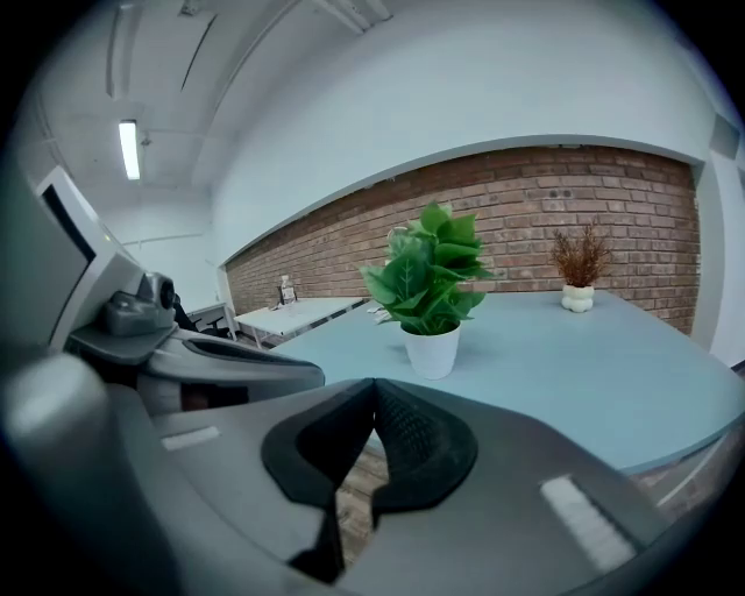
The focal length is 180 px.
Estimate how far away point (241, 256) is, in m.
2.102
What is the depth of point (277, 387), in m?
0.085
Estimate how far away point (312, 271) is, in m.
1.328
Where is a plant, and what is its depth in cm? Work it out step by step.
Pixel: (430, 289)
Endpoints: (383, 307), (479, 240)
Apparent size = √((479 − 383)² + (307 − 240)²) = 117 px
Physical size ≈ 16.8 cm
Distance from the camera = focal length × physical size / apparent size = 180 × 16.8 / 117 = 25.8 cm
